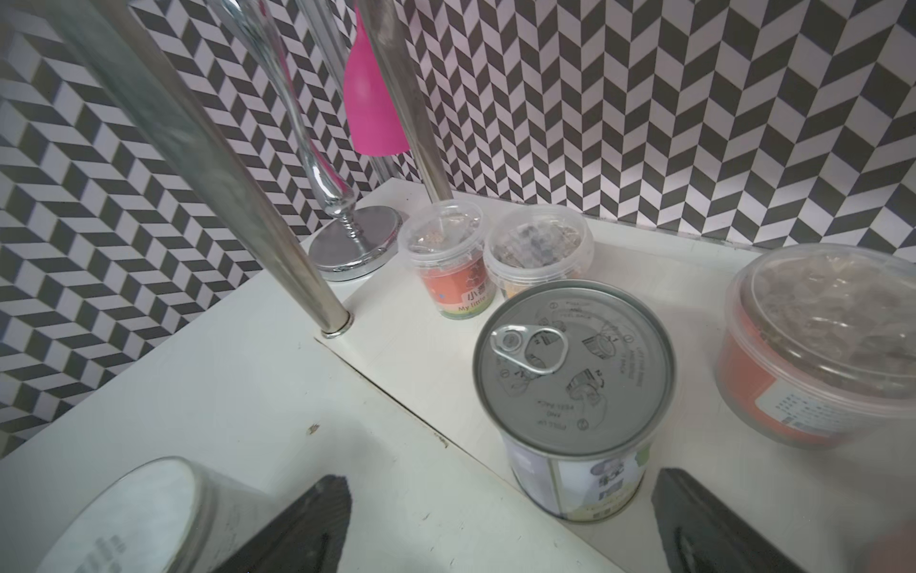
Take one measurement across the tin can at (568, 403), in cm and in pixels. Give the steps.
Actual size ~ 7.1 cm
Endpoints: (501, 434), (673, 355)
Size in pixels = sqrt((673 - 501)**2 + (434 - 355)**2) = 189 px
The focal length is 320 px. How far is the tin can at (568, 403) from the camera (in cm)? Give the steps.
Distance from the camera = focal length * actual size / size in pixels = 320 * 7.1 / 189 = 12.0 cm
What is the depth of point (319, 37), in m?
0.502
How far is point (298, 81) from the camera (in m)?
0.512
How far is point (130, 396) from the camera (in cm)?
37.4
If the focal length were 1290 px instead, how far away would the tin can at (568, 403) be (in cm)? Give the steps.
Distance from the camera = focal length * actual size / size in pixels = 1290 * 7.1 / 189 = 48.5 cm
